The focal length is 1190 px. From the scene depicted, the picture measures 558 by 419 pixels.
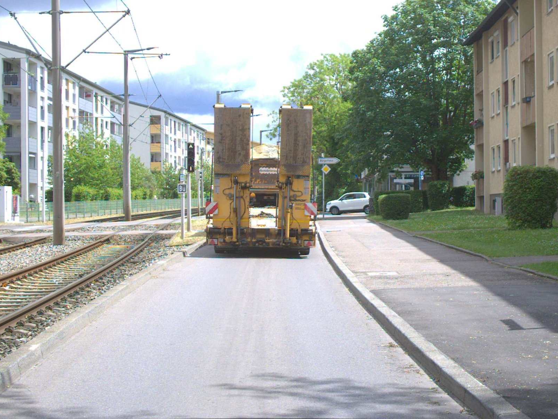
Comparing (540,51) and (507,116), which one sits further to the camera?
(507,116)

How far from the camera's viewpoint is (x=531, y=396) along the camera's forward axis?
817 centimetres

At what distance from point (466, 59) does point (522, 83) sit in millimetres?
12219

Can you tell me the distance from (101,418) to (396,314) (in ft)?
20.9

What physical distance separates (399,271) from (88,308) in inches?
279

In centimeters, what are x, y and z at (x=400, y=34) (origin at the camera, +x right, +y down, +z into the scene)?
(711, -1022, 7022)

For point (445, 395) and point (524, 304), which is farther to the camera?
point (524, 304)

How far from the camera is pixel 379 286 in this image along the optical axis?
58.5 feet

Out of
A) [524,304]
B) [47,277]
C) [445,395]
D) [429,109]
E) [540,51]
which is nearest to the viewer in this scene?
[445,395]

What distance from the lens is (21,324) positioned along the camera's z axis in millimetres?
13889

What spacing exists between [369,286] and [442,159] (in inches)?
2193

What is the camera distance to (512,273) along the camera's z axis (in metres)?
19.4

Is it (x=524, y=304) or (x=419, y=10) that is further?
(x=419, y=10)

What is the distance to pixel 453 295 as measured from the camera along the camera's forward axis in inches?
622

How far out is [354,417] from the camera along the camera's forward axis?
8043 mm

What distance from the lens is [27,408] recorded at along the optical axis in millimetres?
8014

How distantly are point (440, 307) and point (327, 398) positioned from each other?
591 centimetres

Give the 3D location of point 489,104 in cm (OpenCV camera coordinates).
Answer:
(1156, -569, 6575)

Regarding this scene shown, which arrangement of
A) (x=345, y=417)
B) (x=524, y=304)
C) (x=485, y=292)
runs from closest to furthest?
(x=345, y=417)
(x=524, y=304)
(x=485, y=292)

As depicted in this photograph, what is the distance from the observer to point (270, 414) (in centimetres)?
808

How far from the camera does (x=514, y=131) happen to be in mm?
57434

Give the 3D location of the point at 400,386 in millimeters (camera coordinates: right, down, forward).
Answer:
(935, 1352, 9225)

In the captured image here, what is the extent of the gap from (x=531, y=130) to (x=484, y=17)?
62.9 feet
